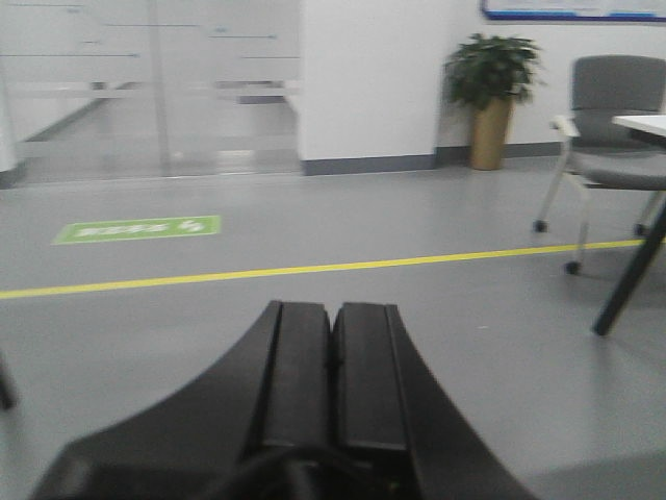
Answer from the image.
distance camera the point at 511,74
A) 3.66m B) 7.62m C) 5.28m
A
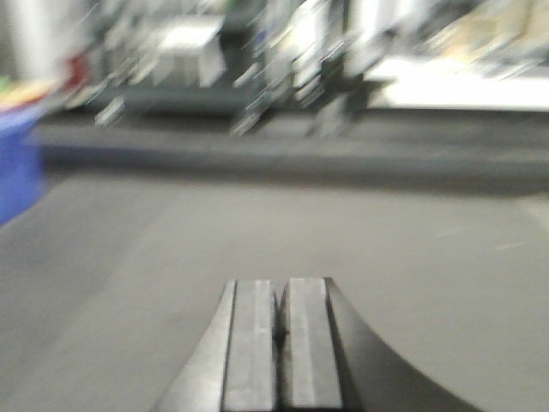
distance camera the point at 232,158
A) 0.51m B) 2.77m C) 1.58m D) 0.90m
D
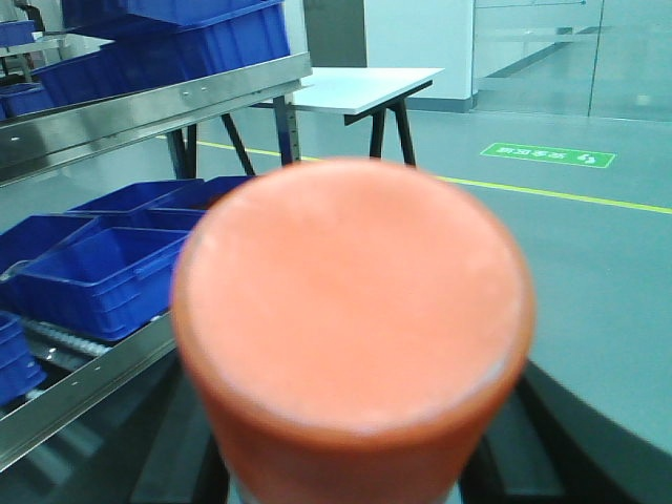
distance camera the point at 124,77
A) 0.31m B) 0.61m C) 1.20m
C
